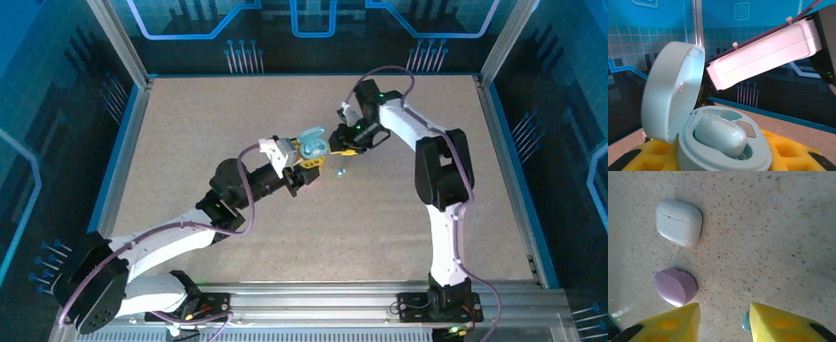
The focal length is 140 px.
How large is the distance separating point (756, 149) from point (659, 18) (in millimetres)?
691

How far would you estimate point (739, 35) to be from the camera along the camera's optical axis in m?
0.69

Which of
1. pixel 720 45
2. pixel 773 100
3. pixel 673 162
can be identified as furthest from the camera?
pixel 720 45

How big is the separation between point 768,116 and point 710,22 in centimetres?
57.5

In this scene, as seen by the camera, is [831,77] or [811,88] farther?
[811,88]

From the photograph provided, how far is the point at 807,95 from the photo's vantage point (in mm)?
603

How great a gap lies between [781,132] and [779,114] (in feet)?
0.52

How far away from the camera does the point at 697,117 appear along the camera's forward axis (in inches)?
2.83

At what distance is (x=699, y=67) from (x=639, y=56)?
577mm

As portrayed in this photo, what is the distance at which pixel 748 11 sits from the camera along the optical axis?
63.2 centimetres

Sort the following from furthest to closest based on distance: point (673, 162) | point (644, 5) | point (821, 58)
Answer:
1. point (644, 5)
2. point (821, 58)
3. point (673, 162)

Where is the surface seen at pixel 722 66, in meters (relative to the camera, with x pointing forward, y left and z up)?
(0.244, -0.001, 0.033)

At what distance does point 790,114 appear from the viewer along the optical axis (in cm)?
66.5

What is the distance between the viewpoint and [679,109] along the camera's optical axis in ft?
0.25

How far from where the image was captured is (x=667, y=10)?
0.63m

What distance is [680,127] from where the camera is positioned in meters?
0.07

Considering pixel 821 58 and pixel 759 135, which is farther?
pixel 821 58

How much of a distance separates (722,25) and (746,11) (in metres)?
0.14

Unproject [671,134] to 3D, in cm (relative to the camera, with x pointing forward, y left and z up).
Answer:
(5.7, 2.1, -2.0)

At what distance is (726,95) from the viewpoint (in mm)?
836

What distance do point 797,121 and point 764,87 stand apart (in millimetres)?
216

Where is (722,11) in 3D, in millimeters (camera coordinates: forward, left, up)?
(695, -1, 373)

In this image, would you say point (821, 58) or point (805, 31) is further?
point (821, 58)
